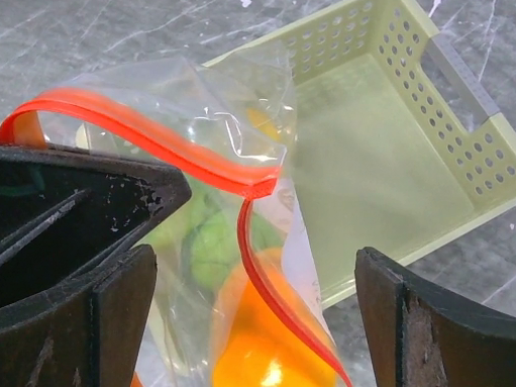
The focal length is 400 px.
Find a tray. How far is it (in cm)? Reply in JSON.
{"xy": [394, 176], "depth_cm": 37.0}
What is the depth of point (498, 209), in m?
0.277
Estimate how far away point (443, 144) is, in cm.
35.9
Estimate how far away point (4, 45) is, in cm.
42.8
